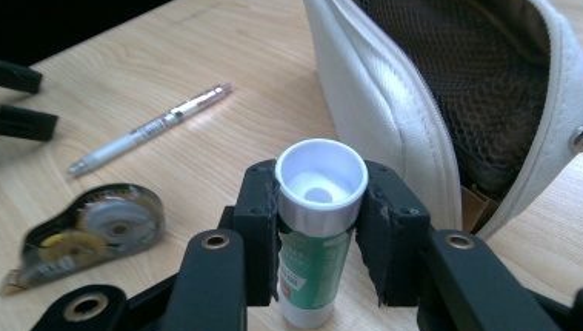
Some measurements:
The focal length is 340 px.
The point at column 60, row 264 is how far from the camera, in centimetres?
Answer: 18.2 cm
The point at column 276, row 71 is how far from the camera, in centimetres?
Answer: 31.7 cm
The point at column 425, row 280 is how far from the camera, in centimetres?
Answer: 7.2 cm
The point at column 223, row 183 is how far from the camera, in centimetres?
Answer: 22.7 cm
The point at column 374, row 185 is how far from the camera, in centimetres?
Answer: 8.6 cm
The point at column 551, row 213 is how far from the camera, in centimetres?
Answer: 18.5 cm
